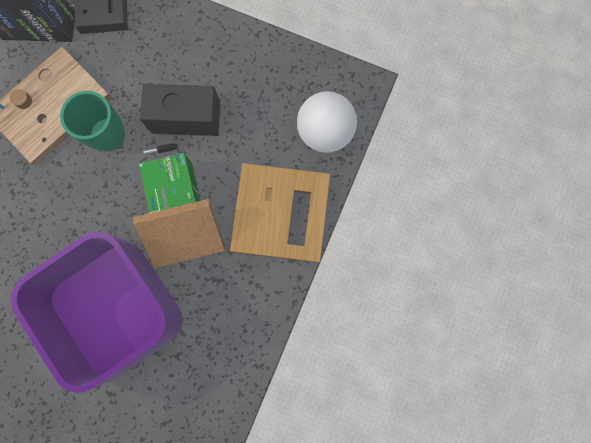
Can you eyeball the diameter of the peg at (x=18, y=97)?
2.1 cm.
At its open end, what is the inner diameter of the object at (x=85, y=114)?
5.0 cm.
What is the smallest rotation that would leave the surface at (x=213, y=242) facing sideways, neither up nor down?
42°.
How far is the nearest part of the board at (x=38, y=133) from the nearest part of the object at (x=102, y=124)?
0.9 cm.
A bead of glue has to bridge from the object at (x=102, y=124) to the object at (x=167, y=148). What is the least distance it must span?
2.8 cm.
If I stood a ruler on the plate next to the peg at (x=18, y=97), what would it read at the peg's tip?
1.3 cm.
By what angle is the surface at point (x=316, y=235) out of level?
0°.
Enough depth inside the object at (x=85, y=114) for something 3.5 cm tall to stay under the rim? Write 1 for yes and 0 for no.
1
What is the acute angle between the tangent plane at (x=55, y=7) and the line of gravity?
0°.
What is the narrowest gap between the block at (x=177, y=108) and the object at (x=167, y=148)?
1.3 cm.
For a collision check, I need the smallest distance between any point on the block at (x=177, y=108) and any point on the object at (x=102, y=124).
2.7 cm.
